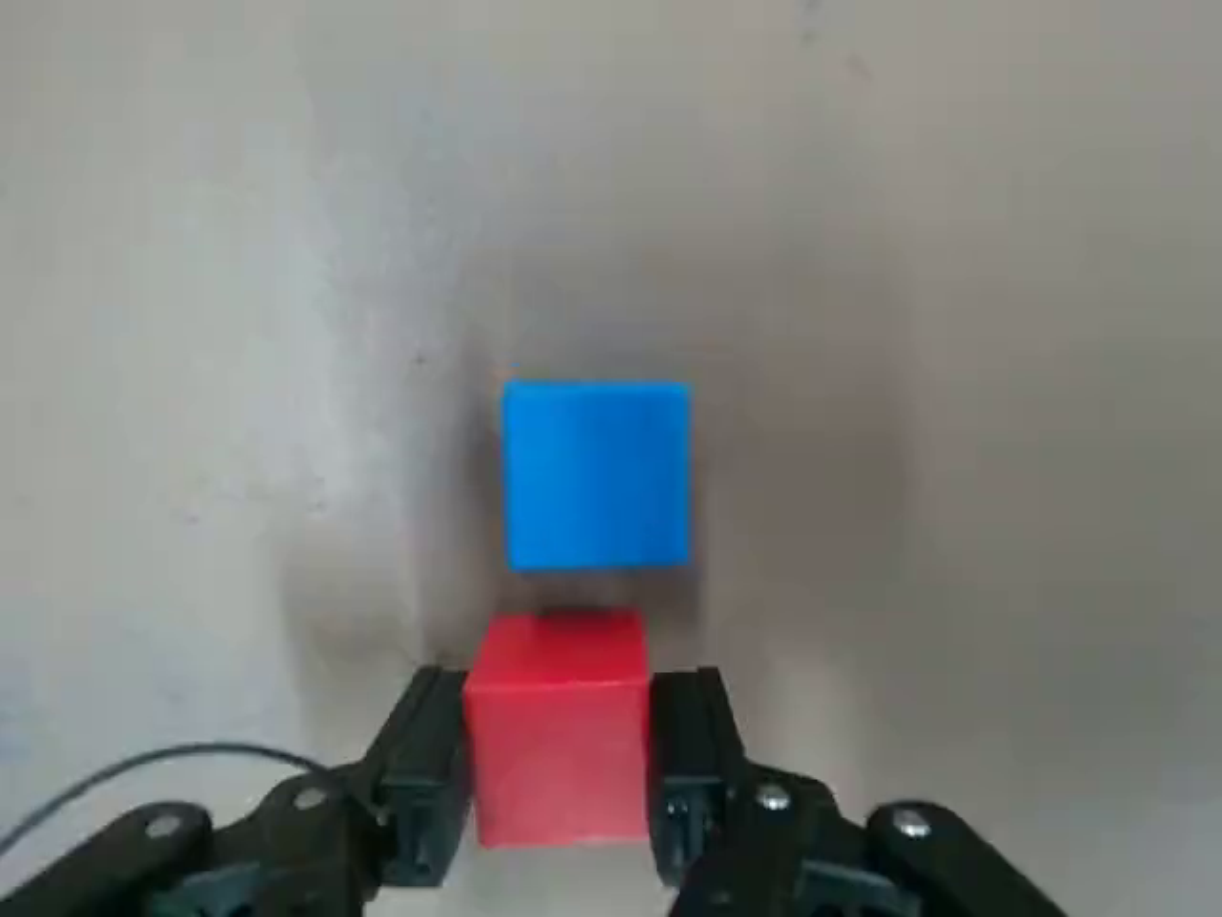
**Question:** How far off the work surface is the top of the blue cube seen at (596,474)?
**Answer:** 3.2 centimeters

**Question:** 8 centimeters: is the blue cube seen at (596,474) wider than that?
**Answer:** No

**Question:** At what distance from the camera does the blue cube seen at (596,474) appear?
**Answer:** 14.0 centimeters

